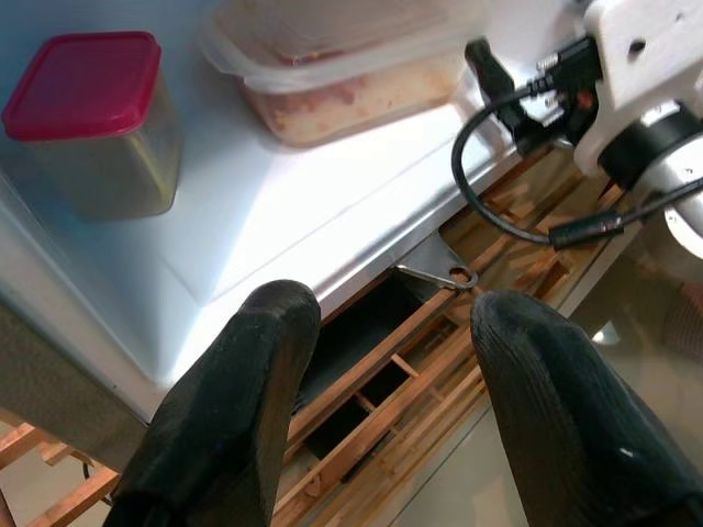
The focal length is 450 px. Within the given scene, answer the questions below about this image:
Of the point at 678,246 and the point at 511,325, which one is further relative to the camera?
the point at 678,246

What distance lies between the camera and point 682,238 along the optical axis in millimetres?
228

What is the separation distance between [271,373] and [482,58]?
31.3 centimetres

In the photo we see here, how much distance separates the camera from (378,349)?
26.9 cm

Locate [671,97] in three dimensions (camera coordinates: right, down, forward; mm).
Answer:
(159, -84, 226)

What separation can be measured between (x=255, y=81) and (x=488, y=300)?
0.272 metres

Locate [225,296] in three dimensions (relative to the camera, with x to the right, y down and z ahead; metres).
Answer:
(-0.072, 0.018, 0.248)

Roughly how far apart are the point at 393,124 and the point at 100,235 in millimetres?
216

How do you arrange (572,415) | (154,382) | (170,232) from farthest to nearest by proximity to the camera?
(170,232)
(154,382)
(572,415)

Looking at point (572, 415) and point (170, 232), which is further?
point (170, 232)

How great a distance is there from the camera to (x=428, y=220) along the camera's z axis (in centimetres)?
29.5

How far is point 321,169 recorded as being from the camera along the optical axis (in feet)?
1.043

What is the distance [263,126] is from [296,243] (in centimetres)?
11.8

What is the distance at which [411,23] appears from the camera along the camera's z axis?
0.359m

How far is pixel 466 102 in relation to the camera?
36.4 cm

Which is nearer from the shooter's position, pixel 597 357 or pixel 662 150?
pixel 597 357

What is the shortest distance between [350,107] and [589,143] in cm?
16.0

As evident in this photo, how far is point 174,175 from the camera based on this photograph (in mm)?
281

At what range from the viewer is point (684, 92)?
0.746 ft

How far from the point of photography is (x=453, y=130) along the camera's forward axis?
1.131 ft

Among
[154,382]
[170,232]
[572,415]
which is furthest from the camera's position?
[170,232]

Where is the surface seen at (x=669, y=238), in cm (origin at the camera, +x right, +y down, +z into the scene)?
(16.2, -1.3, 23.2)

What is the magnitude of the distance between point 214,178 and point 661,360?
984 millimetres
